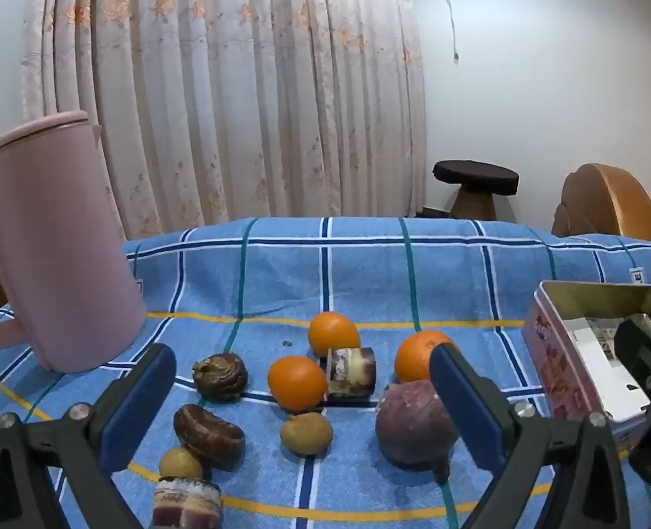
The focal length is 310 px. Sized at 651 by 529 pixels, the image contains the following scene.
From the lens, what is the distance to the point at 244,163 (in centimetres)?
106.4

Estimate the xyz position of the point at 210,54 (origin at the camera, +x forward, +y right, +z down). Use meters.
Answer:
(0.828, -0.390, -0.742)

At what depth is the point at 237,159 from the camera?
3.440ft

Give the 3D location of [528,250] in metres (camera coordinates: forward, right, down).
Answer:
(0.255, 0.204, -0.013)

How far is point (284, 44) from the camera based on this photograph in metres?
1.01

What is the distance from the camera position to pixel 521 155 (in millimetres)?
1900

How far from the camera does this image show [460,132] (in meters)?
2.11

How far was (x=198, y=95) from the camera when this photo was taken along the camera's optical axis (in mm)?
830

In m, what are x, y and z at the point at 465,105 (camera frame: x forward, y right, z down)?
(1.980, 1.130, -1.231)

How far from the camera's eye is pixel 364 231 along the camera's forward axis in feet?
0.95

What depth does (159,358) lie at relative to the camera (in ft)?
0.30

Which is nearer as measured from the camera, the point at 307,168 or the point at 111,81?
the point at 111,81

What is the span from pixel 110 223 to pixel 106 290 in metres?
0.06

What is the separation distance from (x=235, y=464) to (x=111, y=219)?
0.747 feet

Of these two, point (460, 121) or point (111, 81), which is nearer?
point (111, 81)

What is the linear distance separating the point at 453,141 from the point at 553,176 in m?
0.89

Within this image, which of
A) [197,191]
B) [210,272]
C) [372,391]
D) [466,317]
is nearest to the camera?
[372,391]

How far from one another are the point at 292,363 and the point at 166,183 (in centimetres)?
85.1

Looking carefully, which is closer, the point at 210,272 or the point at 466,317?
the point at 466,317

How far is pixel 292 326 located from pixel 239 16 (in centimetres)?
112.9

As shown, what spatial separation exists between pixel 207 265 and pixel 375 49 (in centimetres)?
187.2

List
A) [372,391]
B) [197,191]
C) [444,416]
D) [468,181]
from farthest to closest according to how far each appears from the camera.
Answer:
[468,181]
[197,191]
[372,391]
[444,416]

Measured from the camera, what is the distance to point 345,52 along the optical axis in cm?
130.1
